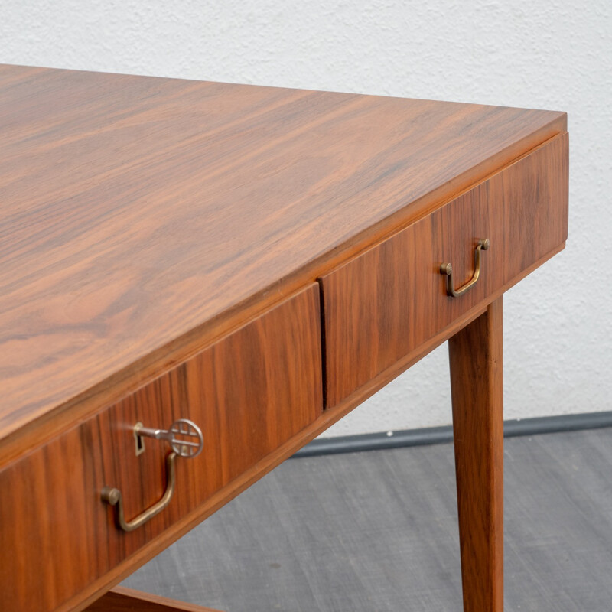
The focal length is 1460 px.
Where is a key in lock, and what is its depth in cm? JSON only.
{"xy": [174, 436], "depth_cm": 88.2}
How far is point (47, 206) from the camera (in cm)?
108.7
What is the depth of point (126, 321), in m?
0.89
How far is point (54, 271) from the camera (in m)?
0.96
